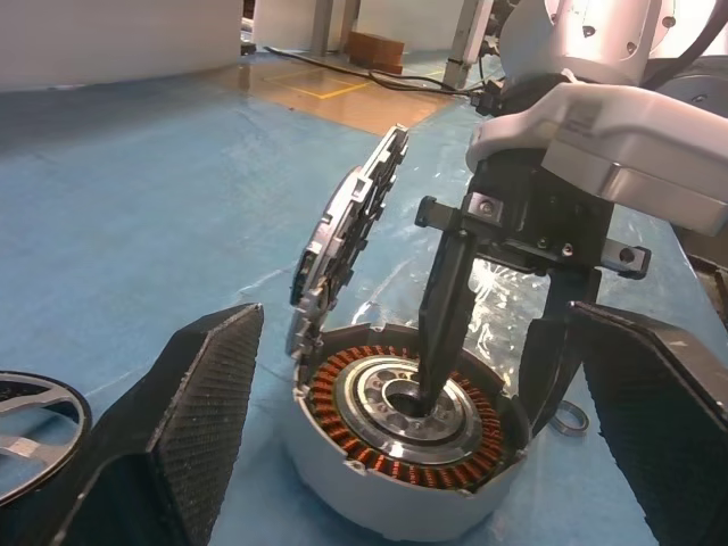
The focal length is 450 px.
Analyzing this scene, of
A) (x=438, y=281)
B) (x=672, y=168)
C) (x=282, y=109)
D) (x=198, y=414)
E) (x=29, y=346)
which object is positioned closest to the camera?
(x=198, y=414)

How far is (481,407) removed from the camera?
0.594 ft

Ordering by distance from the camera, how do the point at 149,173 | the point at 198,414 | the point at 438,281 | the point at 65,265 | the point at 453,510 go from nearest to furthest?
the point at 198,414 < the point at 453,510 < the point at 438,281 < the point at 65,265 < the point at 149,173

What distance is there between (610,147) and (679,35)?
0.347ft

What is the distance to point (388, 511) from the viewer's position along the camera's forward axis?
0.14 meters

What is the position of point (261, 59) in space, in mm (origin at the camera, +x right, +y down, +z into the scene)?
(-210, -432, 867)

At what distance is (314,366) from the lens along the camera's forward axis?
6.94 inches

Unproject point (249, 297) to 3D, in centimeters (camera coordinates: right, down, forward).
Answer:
(-6.6, 1.1, 25.0)

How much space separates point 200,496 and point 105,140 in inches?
16.93

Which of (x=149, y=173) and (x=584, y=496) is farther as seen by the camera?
(x=149, y=173)

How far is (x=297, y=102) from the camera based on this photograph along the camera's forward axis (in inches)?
25.12

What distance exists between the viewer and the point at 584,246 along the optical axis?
6.45 inches

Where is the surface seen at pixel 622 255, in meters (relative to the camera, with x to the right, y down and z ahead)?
(0.099, -0.009, 0.172)

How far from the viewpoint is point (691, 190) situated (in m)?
0.11

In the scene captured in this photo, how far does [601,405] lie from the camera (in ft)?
0.28

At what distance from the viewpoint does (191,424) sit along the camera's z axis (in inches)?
2.58

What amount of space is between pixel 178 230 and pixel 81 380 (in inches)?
5.32

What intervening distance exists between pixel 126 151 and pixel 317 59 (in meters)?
0.69

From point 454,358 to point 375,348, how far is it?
0.04 m

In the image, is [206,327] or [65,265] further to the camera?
[65,265]

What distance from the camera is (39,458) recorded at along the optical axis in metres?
0.14

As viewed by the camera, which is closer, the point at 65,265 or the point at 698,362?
the point at 698,362

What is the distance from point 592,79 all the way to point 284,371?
177 millimetres
